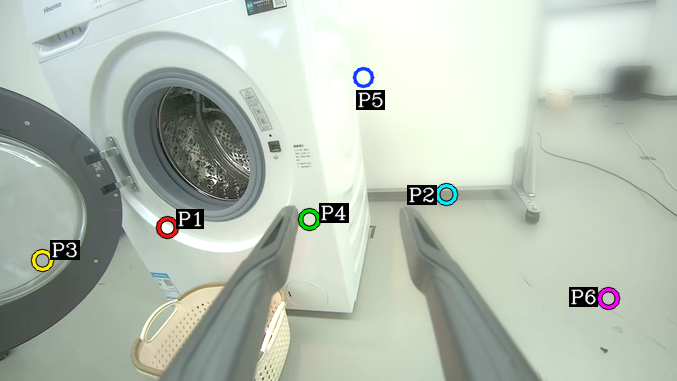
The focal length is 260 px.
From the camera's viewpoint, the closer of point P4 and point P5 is point P4.
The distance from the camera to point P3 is 47 cm.
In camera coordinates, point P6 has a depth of 63 cm.
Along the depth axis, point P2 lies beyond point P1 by 56 cm.
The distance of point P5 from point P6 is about 103 cm.
